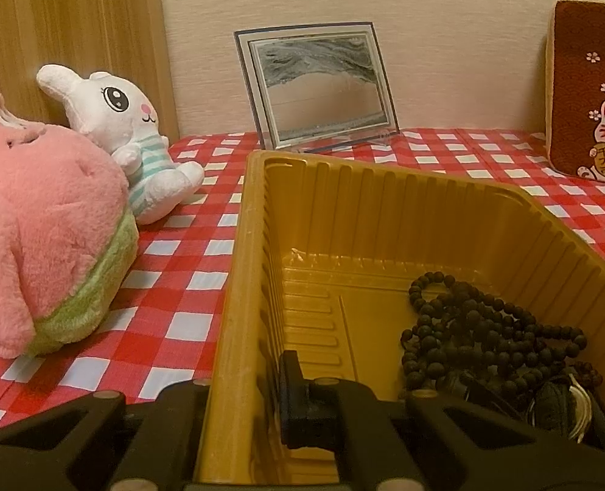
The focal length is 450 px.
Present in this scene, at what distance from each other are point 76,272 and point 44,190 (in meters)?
0.050

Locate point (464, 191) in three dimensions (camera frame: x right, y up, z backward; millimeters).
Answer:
(116, 38, -309)

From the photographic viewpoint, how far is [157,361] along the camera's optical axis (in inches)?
10.12

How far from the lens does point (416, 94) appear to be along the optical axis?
67.4 cm

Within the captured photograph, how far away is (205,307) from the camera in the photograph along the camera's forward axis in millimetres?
305

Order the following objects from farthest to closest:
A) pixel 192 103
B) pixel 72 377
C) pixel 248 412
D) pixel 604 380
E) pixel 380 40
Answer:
pixel 192 103 → pixel 380 40 → pixel 72 377 → pixel 604 380 → pixel 248 412

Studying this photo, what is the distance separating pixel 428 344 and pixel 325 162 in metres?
0.140

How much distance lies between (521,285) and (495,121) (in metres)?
0.495

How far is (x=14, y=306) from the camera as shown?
0.187m

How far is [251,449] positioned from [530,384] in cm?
15.3

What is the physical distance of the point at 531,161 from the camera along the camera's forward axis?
53.7cm

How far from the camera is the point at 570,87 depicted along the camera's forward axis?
448 millimetres

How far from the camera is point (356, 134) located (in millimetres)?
606

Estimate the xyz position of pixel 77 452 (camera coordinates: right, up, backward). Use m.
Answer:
(-0.037, -0.035, -0.063)

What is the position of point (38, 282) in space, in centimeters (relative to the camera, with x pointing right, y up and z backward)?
(-14.2, -2.0, -21.6)

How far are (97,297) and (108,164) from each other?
0.282 ft

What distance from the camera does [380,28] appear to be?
63.1 centimetres

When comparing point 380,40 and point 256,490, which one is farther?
point 380,40

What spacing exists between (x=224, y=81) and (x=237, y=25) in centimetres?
9.6

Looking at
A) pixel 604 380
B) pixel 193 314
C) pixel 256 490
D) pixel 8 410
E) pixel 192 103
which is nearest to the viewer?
pixel 256 490

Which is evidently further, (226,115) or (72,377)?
(226,115)

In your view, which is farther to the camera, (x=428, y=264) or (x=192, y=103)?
(x=192, y=103)

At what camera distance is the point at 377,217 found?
30.9 centimetres
